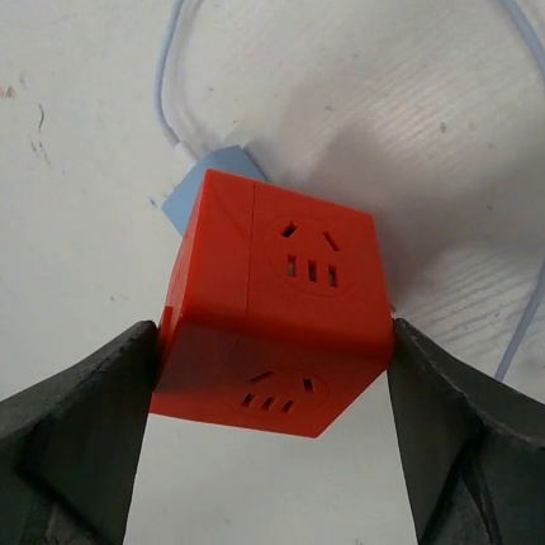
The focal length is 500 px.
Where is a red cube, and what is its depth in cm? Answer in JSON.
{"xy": [270, 304], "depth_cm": 12.0}
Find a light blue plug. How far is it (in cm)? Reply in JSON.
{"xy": [181, 202], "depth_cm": 20.0}
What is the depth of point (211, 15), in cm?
19.9
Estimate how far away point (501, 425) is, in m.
0.07
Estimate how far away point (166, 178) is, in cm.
23.9
